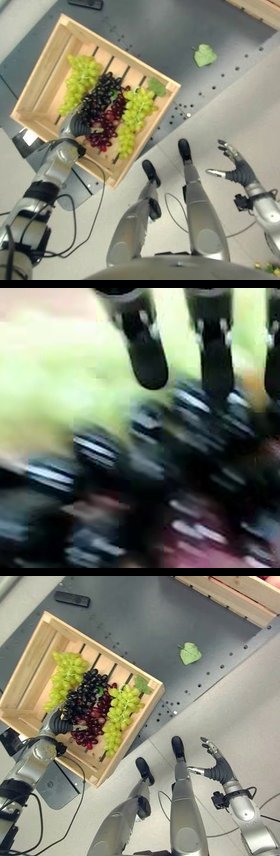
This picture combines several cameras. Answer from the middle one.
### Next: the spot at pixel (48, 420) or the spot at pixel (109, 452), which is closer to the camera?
spot at pixel (109, 452)

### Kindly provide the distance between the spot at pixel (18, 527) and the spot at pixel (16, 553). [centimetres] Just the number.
0.8

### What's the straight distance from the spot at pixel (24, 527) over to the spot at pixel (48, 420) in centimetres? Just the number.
6.9

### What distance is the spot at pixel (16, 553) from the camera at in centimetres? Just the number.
14.8

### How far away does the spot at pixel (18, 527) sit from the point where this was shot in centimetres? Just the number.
15.0

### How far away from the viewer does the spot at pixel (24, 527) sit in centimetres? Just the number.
15.0

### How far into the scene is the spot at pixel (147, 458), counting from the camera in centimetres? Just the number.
15.6

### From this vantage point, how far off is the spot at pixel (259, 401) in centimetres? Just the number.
16.6

